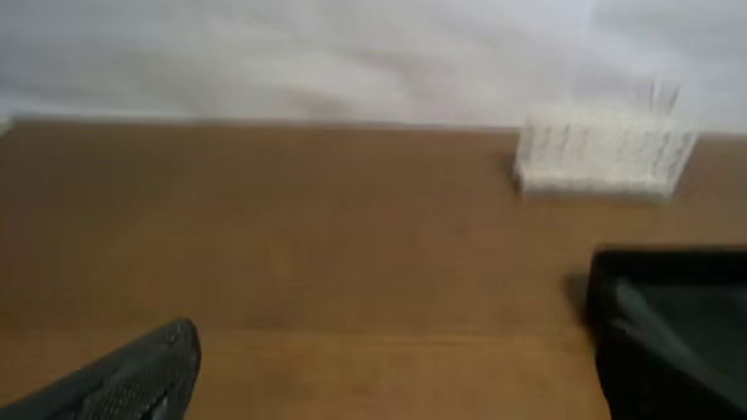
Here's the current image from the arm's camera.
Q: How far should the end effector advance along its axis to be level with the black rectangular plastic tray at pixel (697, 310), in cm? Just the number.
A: 19.5
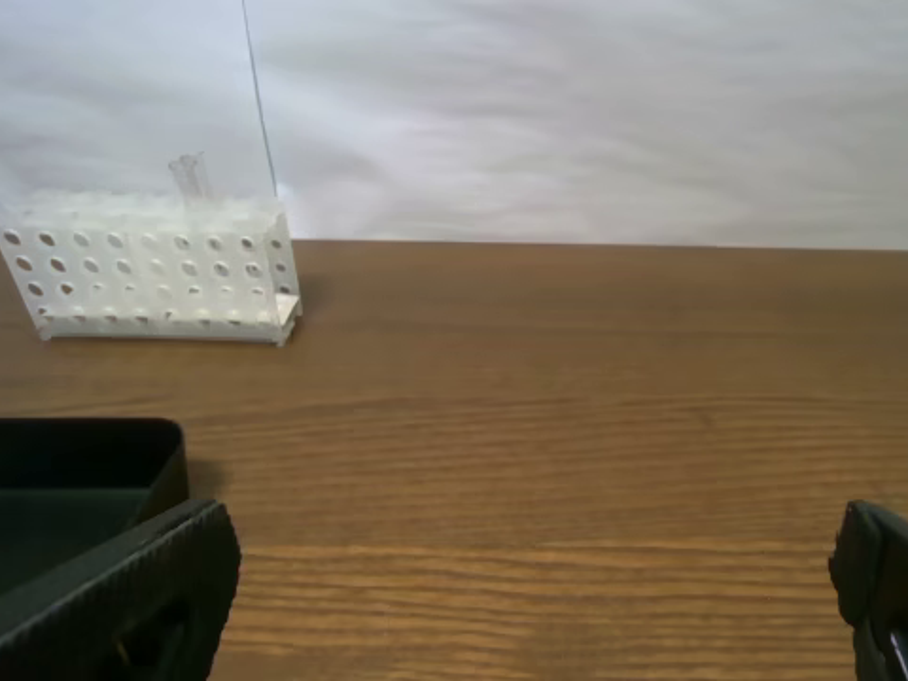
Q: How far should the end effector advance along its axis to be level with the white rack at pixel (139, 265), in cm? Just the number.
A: 32.5
